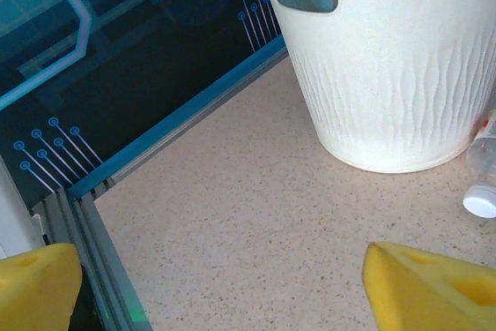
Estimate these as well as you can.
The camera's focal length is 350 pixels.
**To place a caption next to the small plastic bottle at (479, 201) outside the gap between the small plastic bottle at (479, 201) and the gripper, should it sit to the left or right of the small plastic bottle at (479, 201)?
A: left B: right**
B

**If the next step is grabbing the small plastic bottle at (479, 201), which way, right or left in the camera image, should the gripper head?
A: left B: right**
B

